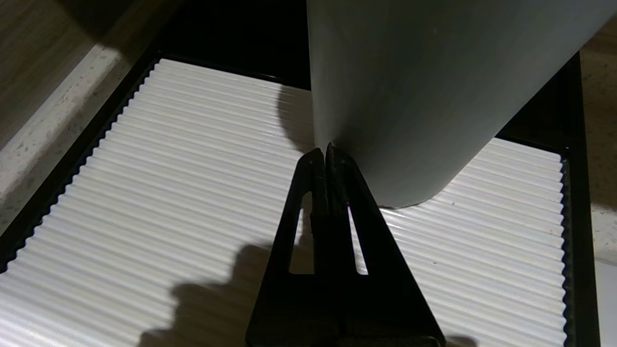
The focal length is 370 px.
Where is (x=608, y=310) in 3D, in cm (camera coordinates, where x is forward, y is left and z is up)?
(23.2, -18.6, -8.6)

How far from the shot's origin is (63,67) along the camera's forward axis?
0.209m

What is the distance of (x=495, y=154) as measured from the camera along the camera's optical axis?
161mm

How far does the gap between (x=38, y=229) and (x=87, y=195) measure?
0.070 ft

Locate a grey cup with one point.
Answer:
(440, 56)

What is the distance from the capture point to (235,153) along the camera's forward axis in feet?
0.518

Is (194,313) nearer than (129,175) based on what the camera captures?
Yes

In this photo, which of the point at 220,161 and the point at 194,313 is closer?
the point at 194,313

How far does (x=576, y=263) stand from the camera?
0.446 feet

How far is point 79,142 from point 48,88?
2.91 inches

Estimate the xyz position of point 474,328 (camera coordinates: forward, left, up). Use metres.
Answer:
(0.123, -0.055, -0.052)

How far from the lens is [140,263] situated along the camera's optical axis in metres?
0.131

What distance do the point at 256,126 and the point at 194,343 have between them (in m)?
0.092

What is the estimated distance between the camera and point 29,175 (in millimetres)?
184

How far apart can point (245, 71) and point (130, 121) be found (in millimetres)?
60

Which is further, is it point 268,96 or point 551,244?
point 268,96

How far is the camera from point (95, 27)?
0.225 metres

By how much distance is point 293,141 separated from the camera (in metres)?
0.161
